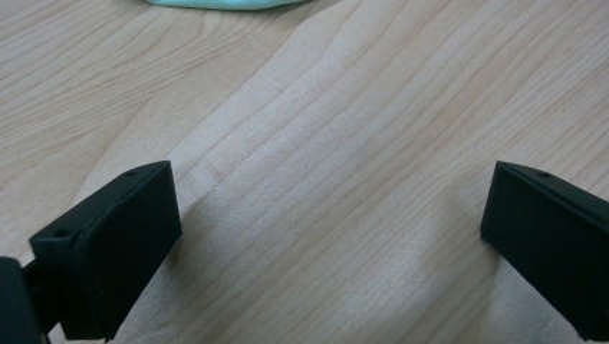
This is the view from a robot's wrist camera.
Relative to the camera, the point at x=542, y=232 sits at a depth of 7 cm.
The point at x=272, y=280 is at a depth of 9 cm.
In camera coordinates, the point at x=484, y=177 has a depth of 10 cm.
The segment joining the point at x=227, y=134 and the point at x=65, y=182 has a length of 5 cm.
